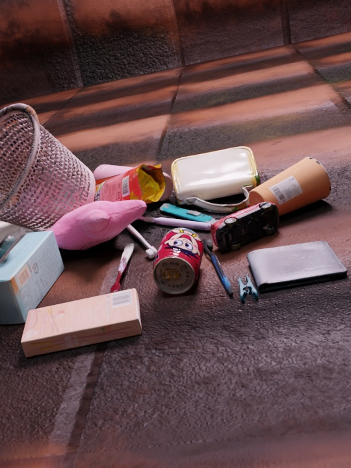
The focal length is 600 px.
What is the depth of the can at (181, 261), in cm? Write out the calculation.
Endpoints: (177, 227), (177, 294)
Physical size: about 9.8 cm
Size in pixels = 294 - 227 = 67 px
Distance from the camera = focal length * physical size / size in pixels = 600 * 9.8 / 67 = 87.8 cm
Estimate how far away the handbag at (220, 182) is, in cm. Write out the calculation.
Endpoints: (171, 178), (260, 178)
Physical size: about 16.9 cm
Size in pixels = 260 - 171 = 89 px
Distance from the camera = focal length * physical size / size in pixels = 600 * 16.9 / 89 = 113.9 cm
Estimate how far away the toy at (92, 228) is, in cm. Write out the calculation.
Endpoints: (56, 240), (146, 204)
Physical size: about 17.1 cm
Size in pixels = sqrt((146 - 56)^2 + (240 - 204)^2) = 97 px
Distance from the camera = focal length * physical size / size in pixels = 600 * 17.1 / 97 = 105.8 cm
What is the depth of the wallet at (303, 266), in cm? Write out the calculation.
Endpoints: (251, 275), (340, 260)
Physical size: about 12.6 cm
Size in pixels = sqrt((340 - 251)^2 + (275 - 260)^2) = 90 px
Distance from the camera = focal length * physical size / size in pixels = 600 * 12.6 / 90 = 84.0 cm
